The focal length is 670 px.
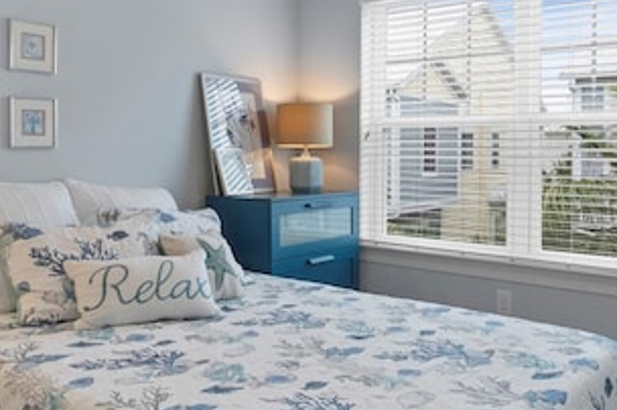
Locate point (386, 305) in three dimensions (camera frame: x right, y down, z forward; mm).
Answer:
(285, 366, 2543)

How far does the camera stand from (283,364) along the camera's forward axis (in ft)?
6.21

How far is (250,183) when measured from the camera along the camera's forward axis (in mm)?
3817

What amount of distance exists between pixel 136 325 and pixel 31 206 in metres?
0.69

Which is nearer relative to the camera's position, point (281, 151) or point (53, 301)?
point (53, 301)

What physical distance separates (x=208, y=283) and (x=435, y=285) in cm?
176

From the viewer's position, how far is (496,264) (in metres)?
3.60

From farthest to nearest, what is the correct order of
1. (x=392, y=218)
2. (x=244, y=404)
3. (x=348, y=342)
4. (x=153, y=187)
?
(x=392, y=218)
(x=153, y=187)
(x=348, y=342)
(x=244, y=404)

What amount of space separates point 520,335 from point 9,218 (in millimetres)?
1808

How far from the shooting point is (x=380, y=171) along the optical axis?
4.04 m

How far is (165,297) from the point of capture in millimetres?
2280

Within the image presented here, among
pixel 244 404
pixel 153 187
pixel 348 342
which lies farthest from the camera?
pixel 153 187

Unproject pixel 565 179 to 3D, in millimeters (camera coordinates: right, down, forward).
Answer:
(1273, -136, 3405)

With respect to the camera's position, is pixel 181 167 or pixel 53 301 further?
pixel 181 167

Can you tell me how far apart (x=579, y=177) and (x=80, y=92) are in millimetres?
2434

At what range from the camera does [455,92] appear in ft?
12.3

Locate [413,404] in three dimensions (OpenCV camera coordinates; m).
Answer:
(0.24, 0.46, 1.63)

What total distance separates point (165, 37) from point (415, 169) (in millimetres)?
1617

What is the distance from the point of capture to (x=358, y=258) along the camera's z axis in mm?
4043

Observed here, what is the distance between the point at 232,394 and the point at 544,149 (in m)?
2.37

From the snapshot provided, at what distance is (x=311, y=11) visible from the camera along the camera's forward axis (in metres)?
4.18

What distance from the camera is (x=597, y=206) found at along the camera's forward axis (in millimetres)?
3322

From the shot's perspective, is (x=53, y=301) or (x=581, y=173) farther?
(x=581, y=173)
